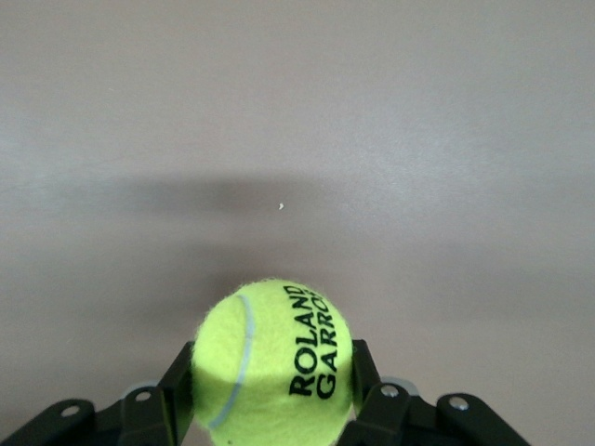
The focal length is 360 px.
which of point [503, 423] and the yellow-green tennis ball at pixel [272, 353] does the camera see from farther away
The yellow-green tennis ball at pixel [272, 353]
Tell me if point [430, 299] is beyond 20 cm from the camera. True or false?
True
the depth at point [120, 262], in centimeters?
31.0 cm
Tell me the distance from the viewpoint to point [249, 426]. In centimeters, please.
11.3 cm
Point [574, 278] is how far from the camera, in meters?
0.293 m
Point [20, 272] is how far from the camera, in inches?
12.4 in
